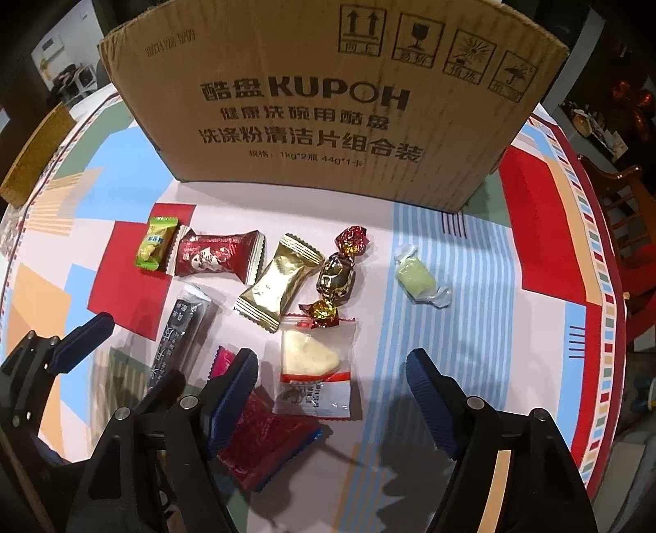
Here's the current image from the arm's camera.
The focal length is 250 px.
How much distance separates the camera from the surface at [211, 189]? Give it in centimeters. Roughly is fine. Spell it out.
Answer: Seventeen centimetres
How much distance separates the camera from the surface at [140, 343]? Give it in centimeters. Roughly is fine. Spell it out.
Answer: Fourteen centimetres
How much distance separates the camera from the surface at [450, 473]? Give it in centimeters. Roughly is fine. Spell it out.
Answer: Eleven centimetres
